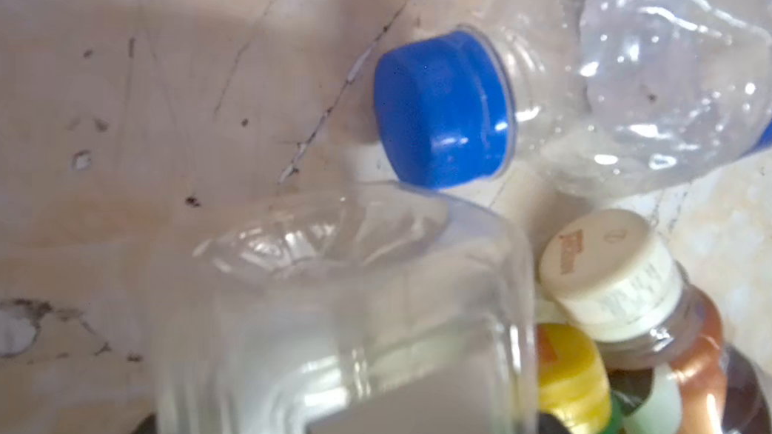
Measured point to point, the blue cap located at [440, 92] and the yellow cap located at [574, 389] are 7.7 centimeters apart.
